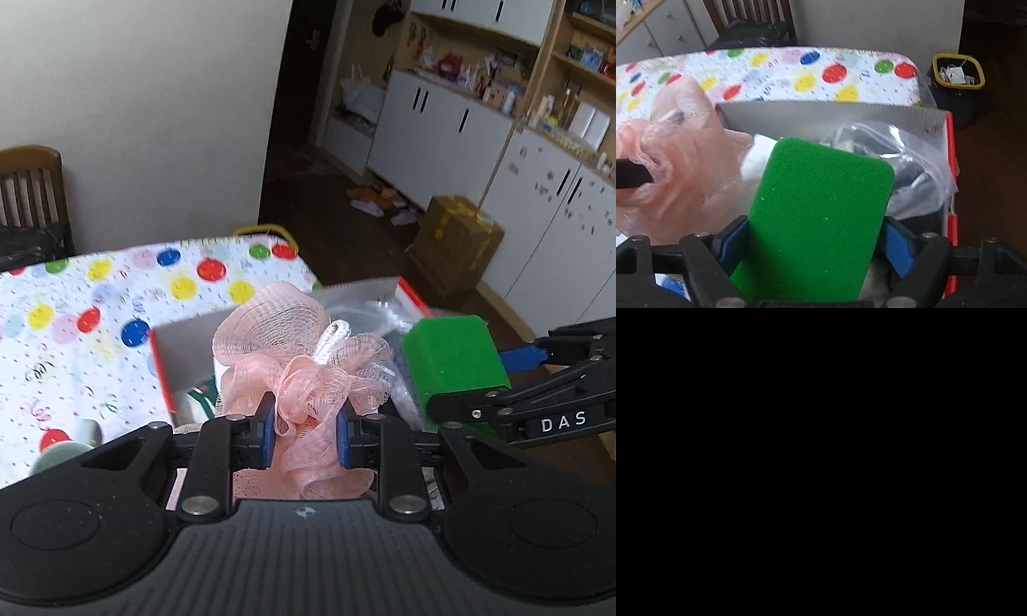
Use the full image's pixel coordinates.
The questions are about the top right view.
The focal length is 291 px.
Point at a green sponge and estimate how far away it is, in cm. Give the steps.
Pixel: (820, 219)
Endpoints: (749, 212), (875, 247)
Apparent size = √((875 - 749)² + (247 - 212)²) = 131 px
Physical size ≈ 6.1 cm
Depth = focal length × physical size / apparent size = 291 × 6.1 / 131 = 13.6 cm
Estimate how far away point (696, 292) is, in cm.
6.1
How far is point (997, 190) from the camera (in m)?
1.036
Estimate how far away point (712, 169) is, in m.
0.182
